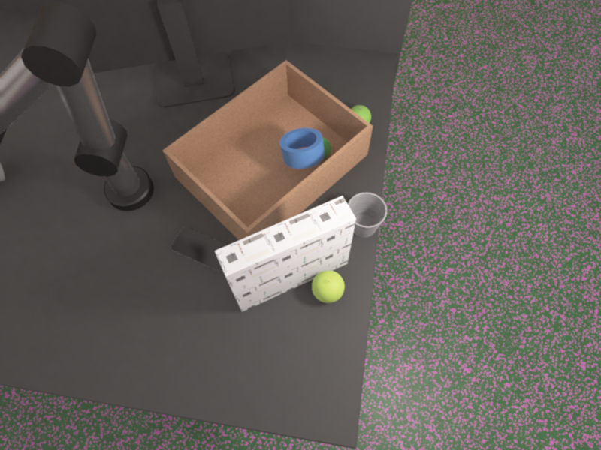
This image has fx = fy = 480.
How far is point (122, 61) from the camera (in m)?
1.259
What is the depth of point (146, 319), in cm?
106.6
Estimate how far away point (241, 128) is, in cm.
128.1
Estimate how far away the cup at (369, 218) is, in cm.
114.7
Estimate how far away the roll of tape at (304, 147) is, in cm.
112.4
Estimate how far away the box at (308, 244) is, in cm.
91.5
